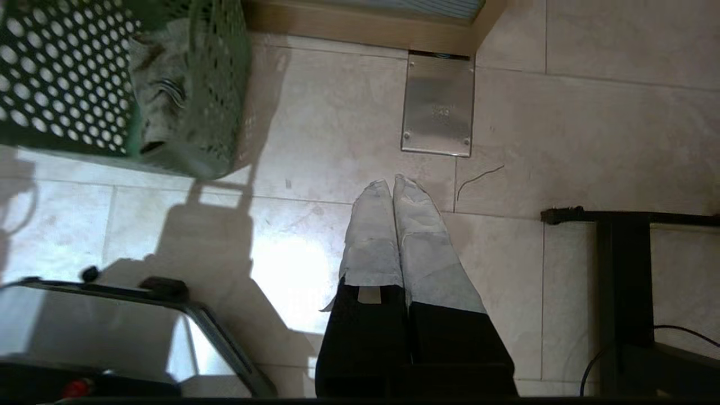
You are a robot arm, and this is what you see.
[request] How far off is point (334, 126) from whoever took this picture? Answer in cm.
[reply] Around 79 cm.
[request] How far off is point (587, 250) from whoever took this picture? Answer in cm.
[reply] Around 81 cm.
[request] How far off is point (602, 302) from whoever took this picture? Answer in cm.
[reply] Around 71 cm.
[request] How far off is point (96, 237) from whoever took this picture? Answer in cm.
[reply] Around 76 cm.
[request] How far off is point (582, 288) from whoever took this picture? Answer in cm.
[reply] Around 80 cm.
